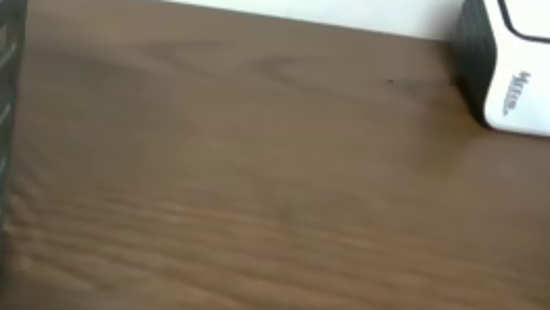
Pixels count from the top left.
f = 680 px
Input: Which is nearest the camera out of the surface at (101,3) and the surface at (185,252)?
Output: the surface at (185,252)
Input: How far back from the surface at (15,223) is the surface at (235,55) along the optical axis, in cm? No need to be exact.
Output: 20 centimetres
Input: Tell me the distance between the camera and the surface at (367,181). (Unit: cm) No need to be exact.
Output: 43 centimetres
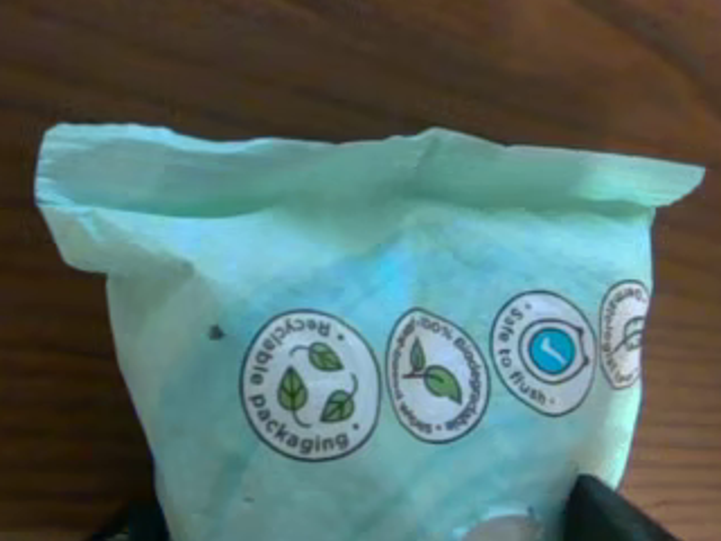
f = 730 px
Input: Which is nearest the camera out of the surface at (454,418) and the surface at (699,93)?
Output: the surface at (454,418)
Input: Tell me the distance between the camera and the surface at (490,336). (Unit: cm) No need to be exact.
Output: 8 centimetres
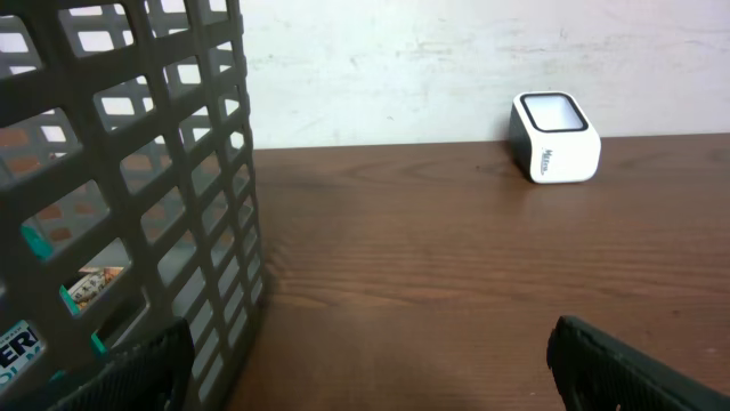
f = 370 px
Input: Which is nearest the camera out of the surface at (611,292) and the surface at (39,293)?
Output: the surface at (39,293)
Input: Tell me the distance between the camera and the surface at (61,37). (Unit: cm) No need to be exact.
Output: 10 centimetres
